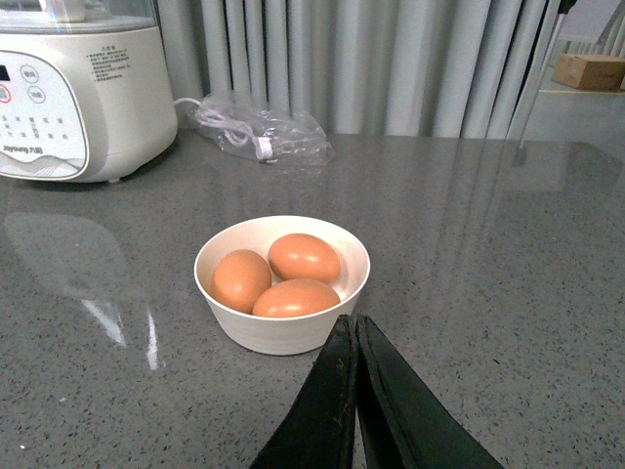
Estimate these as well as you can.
the spot at pixel column 142, row 377 vs the spot at pixel column 196, row 49 nearer - The spot at pixel column 142, row 377.
the spot at pixel column 278, row 380 depth - 24 centimeters.
estimated 3D distance, the spot at pixel column 277, row 177 to the spot at pixel column 7, row 61 - 30 centimeters.
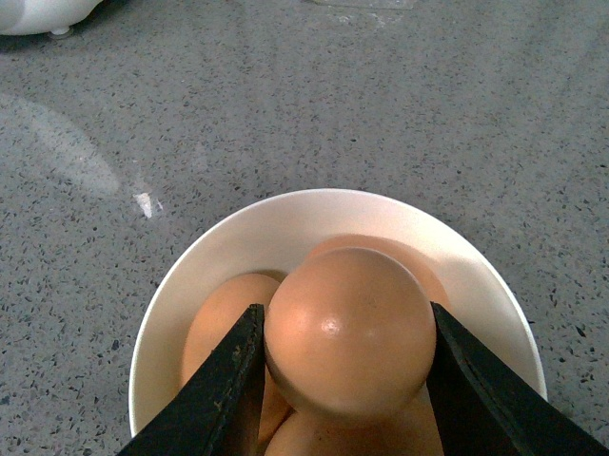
the spot at pixel column 284, row 344 vs the spot at pixel column 114, row 99 nearer - The spot at pixel column 284, row 344.
the spot at pixel column 168, row 247 depth - 18 centimeters.
estimated 3D distance, the spot at pixel column 114, row 99 to the spot at pixel column 201, row 204 - 11 centimeters.
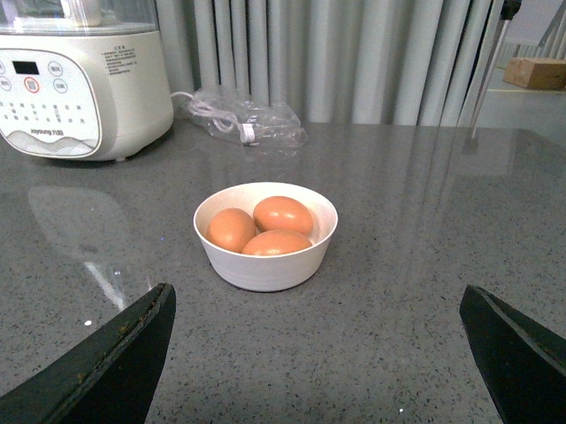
the spot at pixel column 103, row 356 vs the spot at pixel column 256, row 378 nearer - The spot at pixel column 103, row 356.
the spot at pixel column 113, row 126 depth - 46 centimeters.
estimated 3D distance, the spot at pixel column 20, row 34 to the spot at pixel column 131, row 41 - 12 centimeters.
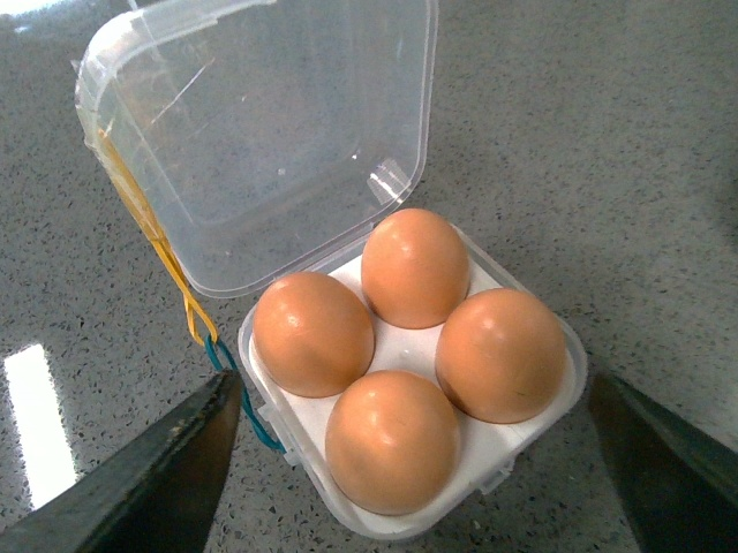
the spot at pixel column 306, row 293 vs the spot at pixel column 633, row 415 nearer - The spot at pixel column 633, row 415.
the spot at pixel column 694, row 369 depth - 19 centimeters.
estimated 3D distance, the spot at pixel column 306, row 293 to the spot at pixel column 497, row 307 - 6 centimeters.
